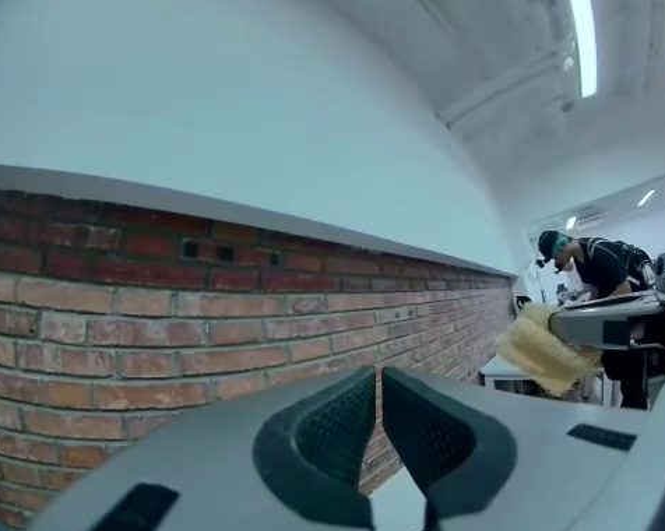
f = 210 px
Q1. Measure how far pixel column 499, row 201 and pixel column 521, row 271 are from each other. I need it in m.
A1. 1.09

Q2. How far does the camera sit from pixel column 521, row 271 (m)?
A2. 2.21

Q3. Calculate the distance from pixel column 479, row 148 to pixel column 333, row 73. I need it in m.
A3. 2.55

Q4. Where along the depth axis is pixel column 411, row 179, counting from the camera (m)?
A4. 0.79

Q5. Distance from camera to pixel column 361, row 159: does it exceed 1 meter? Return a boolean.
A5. False

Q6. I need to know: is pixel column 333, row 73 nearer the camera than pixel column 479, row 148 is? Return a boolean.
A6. True

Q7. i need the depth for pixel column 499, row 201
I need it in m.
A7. 2.40

